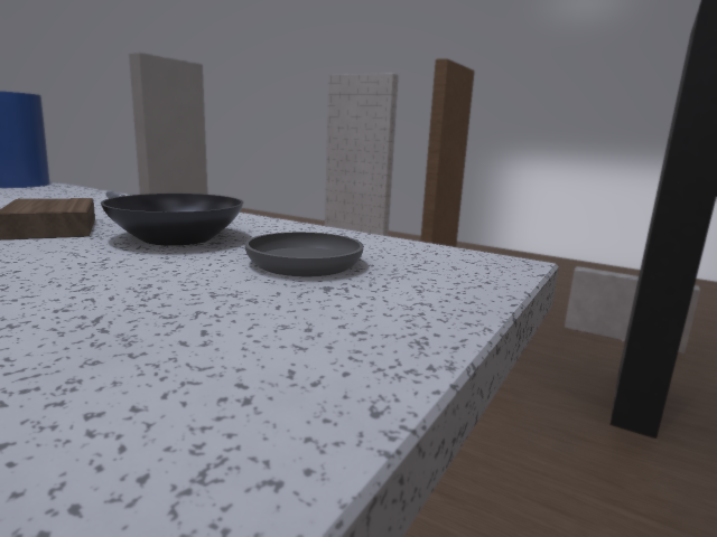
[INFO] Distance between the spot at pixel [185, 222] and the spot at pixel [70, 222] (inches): 3.4
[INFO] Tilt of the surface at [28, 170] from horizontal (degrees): 88
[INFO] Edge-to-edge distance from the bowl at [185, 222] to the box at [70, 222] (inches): 0.5
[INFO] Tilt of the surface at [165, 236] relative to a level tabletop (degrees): 42
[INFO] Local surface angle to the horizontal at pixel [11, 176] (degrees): 88
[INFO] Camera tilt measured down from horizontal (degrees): 16
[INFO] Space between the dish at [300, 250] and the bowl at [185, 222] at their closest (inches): 1.1
